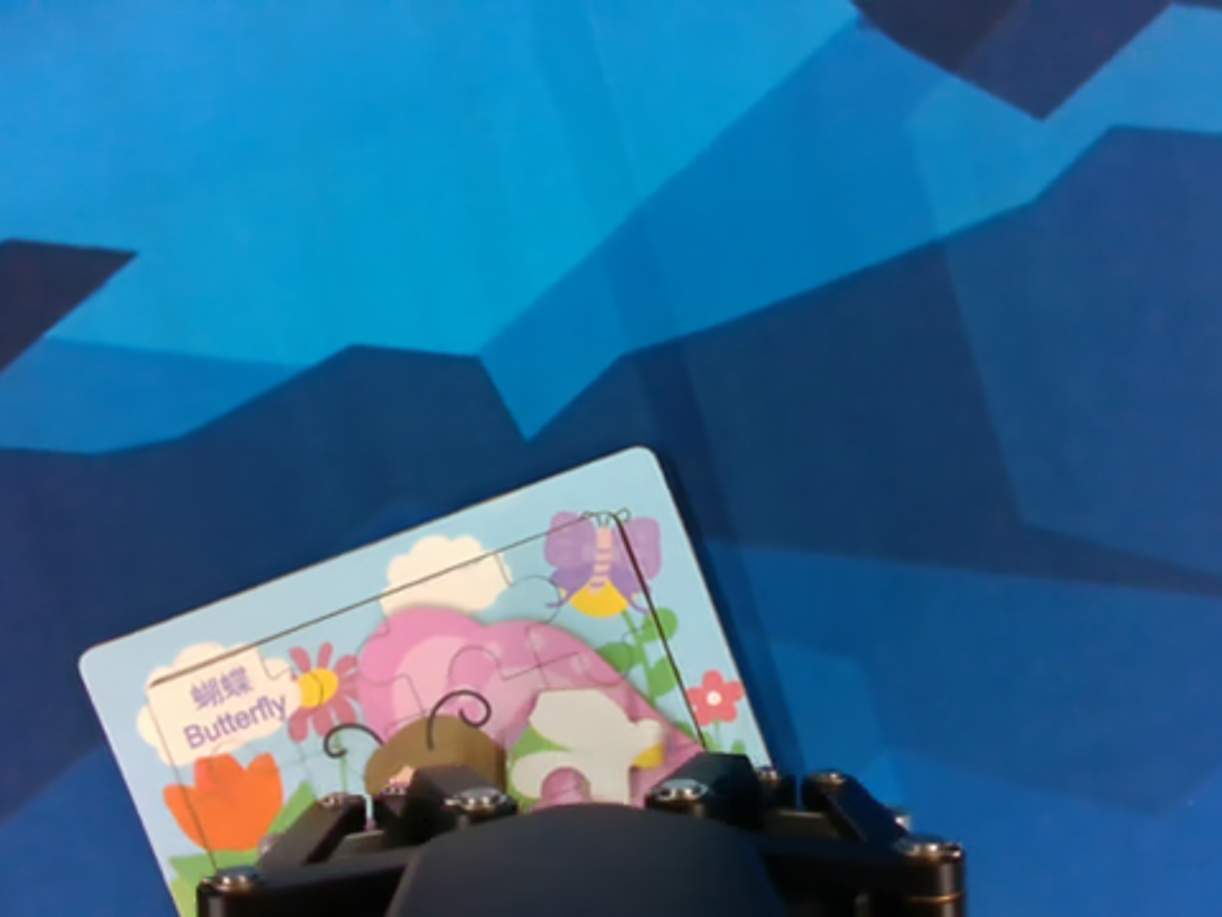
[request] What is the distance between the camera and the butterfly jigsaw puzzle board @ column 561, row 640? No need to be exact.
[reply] The z-distance from the camera to the butterfly jigsaw puzzle board @ column 561, row 640 is 11 inches.
